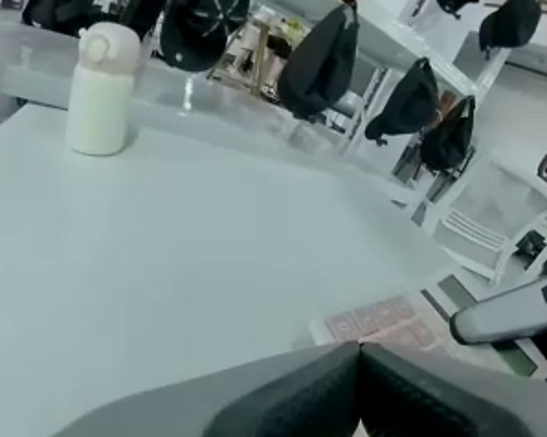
Relative to the camera, the surface at (314,199) sits at a depth of 428 mm.
In the depth comparison of the calculator at pixel (384,322) and the surface at (147,303), the closer one is the calculator at pixel (384,322).
The distance from the camera to the surface at (285,94) is 577 mm.
